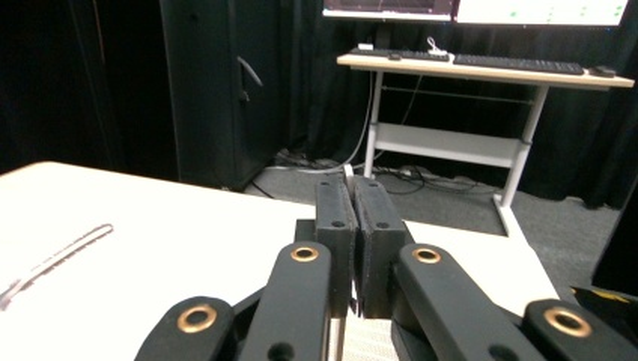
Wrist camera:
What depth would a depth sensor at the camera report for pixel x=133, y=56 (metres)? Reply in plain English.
1.30m or so.
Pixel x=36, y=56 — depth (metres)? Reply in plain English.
Roughly 1.19m.
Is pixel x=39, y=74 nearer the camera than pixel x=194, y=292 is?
nope
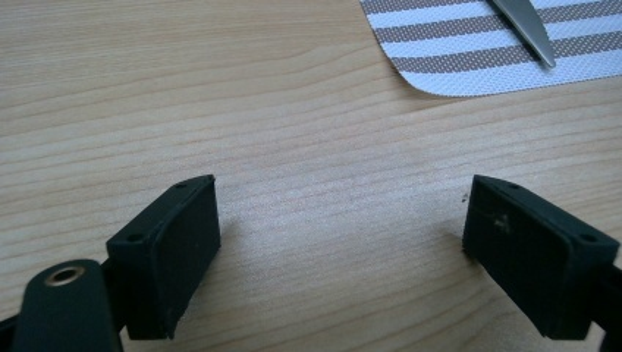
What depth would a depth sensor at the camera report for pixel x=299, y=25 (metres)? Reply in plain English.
0.15m or so.
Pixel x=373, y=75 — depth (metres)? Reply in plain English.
Roughly 0.14m.
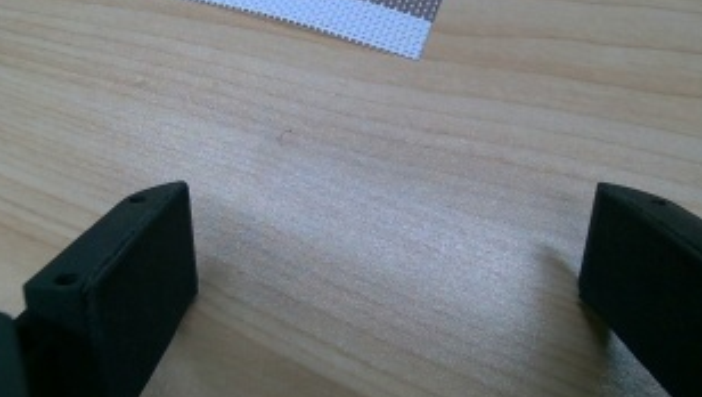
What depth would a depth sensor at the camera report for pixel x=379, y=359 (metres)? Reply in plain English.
0.10m or so.
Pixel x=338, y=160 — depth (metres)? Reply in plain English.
Roughly 0.12m.
